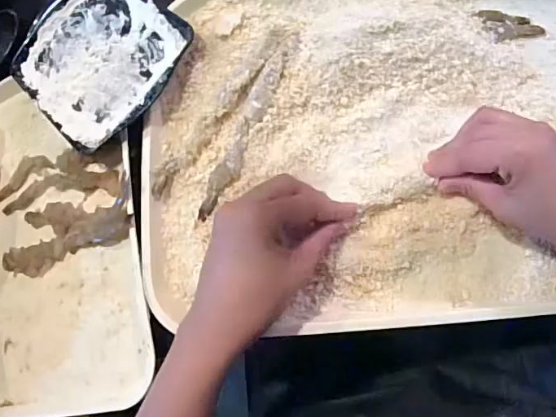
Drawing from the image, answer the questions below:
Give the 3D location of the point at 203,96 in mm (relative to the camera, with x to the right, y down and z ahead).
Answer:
(-64, -95, 411)

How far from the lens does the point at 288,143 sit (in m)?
0.380

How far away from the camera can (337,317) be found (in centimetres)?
33.9

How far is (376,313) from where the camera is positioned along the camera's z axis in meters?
0.335

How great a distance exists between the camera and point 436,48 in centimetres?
35.4

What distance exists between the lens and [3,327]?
43.7cm

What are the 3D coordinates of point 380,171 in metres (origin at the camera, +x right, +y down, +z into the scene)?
(0.074, -0.028, 0.362)

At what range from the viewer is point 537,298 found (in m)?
0.305

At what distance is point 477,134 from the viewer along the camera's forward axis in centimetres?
30.0

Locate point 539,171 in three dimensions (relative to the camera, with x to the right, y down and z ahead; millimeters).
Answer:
(155, -27, 271)

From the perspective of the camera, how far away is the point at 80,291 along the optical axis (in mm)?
417

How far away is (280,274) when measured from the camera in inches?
12.06

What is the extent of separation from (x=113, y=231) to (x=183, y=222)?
62mm
